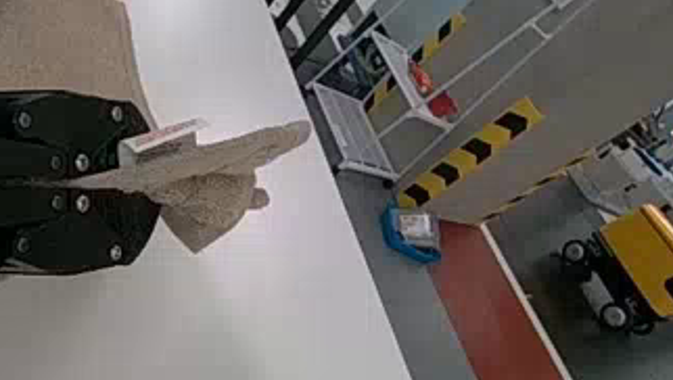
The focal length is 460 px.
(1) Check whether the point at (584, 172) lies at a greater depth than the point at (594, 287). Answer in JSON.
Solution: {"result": true}
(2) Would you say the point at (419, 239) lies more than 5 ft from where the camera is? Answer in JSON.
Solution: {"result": true}
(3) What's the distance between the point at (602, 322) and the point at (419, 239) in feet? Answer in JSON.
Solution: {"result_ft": 7.4}
